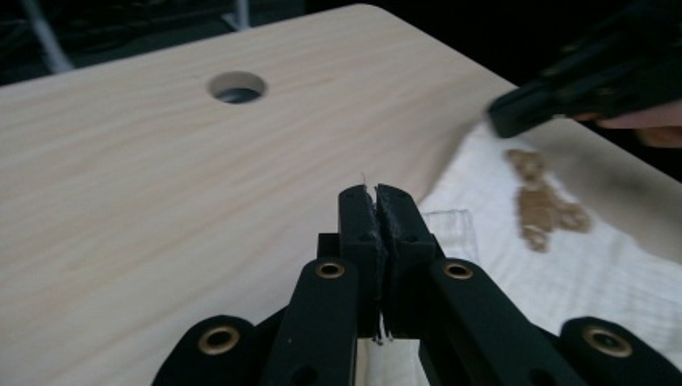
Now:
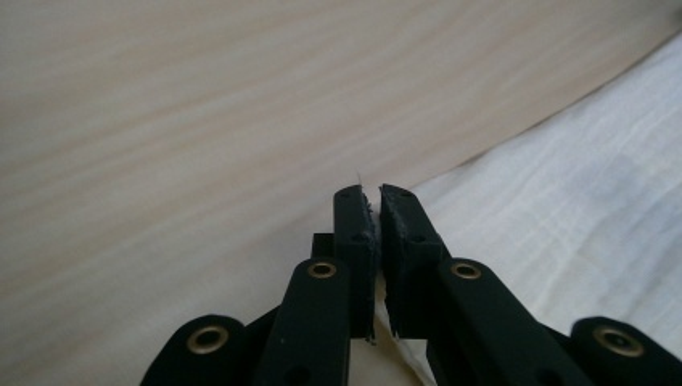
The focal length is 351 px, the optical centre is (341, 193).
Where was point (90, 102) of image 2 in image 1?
[40, 330]
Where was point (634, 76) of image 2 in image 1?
[545, 246]
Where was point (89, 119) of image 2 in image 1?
[37, 355]
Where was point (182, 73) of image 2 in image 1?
[138, 281]
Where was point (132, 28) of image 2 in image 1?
[87, 225]
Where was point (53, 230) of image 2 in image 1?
out of view
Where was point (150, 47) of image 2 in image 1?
[106, 250]
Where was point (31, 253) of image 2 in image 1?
out of view
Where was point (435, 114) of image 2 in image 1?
hidden
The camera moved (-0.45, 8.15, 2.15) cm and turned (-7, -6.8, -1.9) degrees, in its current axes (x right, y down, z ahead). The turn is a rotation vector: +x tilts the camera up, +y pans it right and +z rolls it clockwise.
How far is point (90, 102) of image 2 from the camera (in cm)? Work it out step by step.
Same point in image 1: (40, 330)
Lens distortion: small
Corrected for the turn = (40, 330) rotated by (7, 6.8, 1.9) degrees = (111, 265)
Shift in y = 265 - 102 = 163 px
Pixels from centre = 265 - 193 = 72 px
Depth = (focal length × move down - pixels from centre × move ahead) / shift = (351 × 8.15 - 72 × 2.15) / 163 = (2860.65 - 154.8) / 163 = 2705.85 / 163 = 16.6 cm
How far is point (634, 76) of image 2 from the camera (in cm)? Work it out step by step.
Same point in image 1: (545, 246)
Lens distortion: small
Corrected for the turn = (545, 246) rotated by (7, 6.8, 1.9) degrees = (601, 213)
Shift in y = 213 - 76 = 137 px
Pixels from centre = 213 - 193 = 20 px
Depth = (focal length × move down - pixels from centre × move ahead) / shift = (351 × 8.15 - 20 × 2.15) / 137 = (2860.65 - 43) / 137 = 2817.65 / 137 = 20.6 cm
